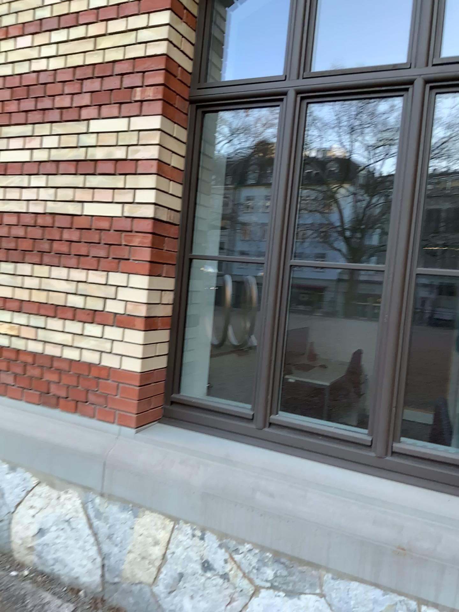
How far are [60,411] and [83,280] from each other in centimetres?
73

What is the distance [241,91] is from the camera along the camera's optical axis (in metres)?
2.47

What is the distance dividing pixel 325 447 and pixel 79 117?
2084mm

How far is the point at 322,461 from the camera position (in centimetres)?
224

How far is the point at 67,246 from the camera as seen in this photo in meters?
2.72

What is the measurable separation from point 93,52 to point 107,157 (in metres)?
0.56

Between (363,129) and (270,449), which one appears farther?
(363,129)

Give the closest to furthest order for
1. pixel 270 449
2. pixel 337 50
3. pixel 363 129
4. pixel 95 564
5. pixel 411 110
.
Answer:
1. pixel 411 110
2. pixel 270 449
3. pixel 95 564
4. pixel 363 129
5. pixel 337 50

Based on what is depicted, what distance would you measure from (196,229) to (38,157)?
96 centimetres

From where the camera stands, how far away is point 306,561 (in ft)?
6.65

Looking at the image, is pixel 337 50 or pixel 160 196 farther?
pixel 337 50

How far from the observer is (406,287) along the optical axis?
219 cm

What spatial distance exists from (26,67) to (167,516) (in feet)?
8.17

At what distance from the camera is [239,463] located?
7.43ft

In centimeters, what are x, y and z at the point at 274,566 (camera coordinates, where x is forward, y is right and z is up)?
(209, 19, -110)

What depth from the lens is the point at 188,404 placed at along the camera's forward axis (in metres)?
2.71

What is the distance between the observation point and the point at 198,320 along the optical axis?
3094mm

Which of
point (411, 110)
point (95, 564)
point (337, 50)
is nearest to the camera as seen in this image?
point (411, 110)

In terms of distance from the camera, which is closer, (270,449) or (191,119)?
(270,449)

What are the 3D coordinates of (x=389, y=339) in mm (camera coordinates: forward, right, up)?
(2215, 704, -175)

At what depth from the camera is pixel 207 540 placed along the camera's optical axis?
2.23m

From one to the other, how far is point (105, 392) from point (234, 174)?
9.29ft

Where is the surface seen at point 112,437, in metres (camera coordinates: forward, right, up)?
(2.55, -0.58, -0.70)
